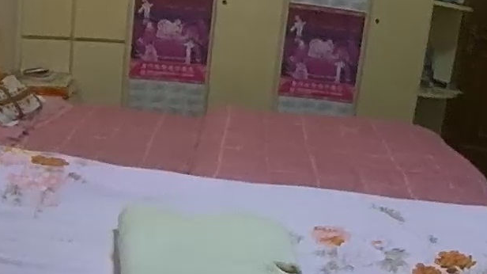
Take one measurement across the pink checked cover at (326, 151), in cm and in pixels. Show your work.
Actual size ≈ 105.7 cm
Edge pixels: (199, 138), (475, 168)
Size in the image = √((475 − 199)² + (168 − 138)²) = 278 px
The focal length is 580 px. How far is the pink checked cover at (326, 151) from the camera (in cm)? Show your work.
Depth = focal length × actual size ÷ size in the image = 580 × 105.7 ÷ 278 = 220.5 cm
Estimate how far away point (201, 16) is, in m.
2.832
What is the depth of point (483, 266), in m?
0.734
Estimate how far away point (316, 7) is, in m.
2.868
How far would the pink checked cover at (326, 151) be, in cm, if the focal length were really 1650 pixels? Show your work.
Depth = focal length × actual size ÷ size in the image = 1650 × 105.7 ÷ 278 = 627.4 cm
